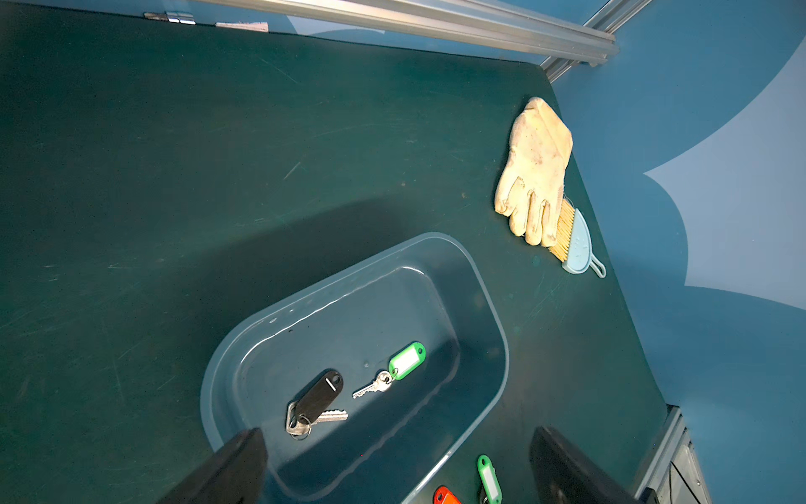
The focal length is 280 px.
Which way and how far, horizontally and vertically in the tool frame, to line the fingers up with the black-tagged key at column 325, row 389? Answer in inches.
2.5 inches to the left, 4.5 inches down
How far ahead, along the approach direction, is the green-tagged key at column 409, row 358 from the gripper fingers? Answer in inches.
About 6.2 inches
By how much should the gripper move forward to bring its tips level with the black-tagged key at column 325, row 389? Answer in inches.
About 4.4 inches
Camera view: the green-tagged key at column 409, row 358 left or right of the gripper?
Right
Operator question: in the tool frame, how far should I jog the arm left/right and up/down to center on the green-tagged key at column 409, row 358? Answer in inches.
0.5 inches to the right, 4.9 inches down
